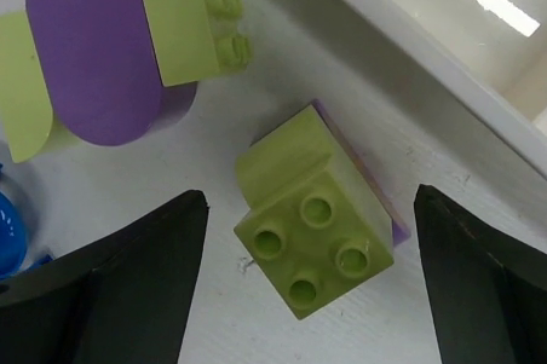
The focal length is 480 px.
Would turning the camera to the left make the slanted yellow-green block at pixel (35, 132) drift toward the edge of the frame? Format: JSON
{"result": "no"}
Which image half, left or right, should the arm drop a lid in so it is on the other side from the slanted yellow-green block at pixel (35, 132)? Format: JSON
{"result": "right"}
